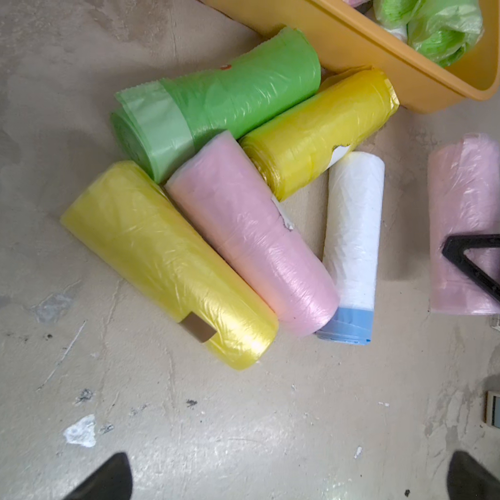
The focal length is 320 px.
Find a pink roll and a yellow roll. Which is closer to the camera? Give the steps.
Pink roll: at (221, 194), depth: about 18.8 cm
Yellow roll: at (124, 218), depth: about 16.5 cm
Comparison: 16.5 < 18.8
Closer to the camera: yellow roll
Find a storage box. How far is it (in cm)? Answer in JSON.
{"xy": [350, 41], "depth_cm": 23.2}
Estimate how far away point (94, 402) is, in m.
0.189
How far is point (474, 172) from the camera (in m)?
0.264
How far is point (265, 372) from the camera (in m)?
0.249
